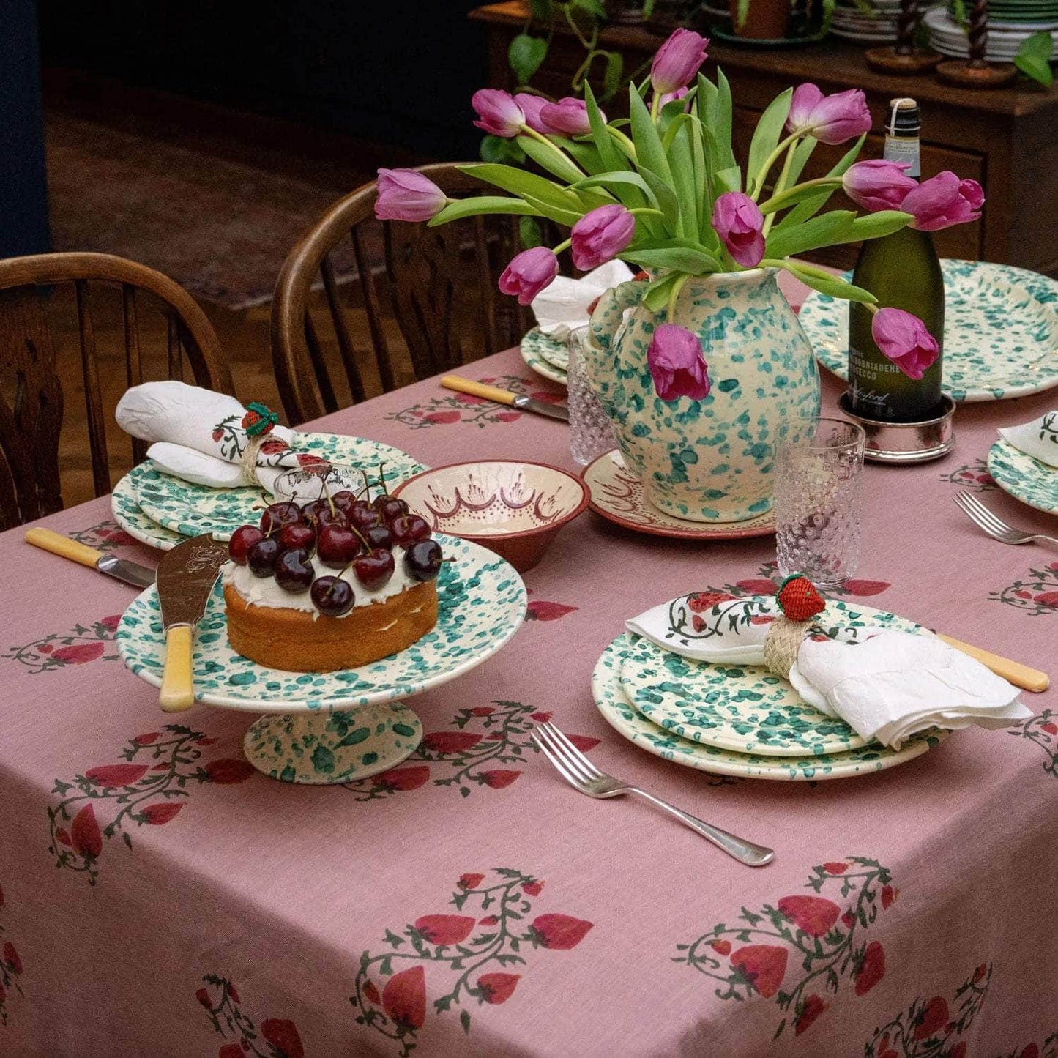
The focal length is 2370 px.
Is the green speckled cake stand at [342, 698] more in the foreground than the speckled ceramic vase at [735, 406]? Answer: yes
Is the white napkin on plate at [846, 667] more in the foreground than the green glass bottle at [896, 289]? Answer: yes
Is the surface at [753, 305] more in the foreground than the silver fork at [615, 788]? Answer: no
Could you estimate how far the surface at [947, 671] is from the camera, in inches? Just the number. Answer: 64.3
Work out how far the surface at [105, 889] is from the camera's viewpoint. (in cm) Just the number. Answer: 163.7
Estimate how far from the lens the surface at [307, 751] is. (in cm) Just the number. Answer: 166.9
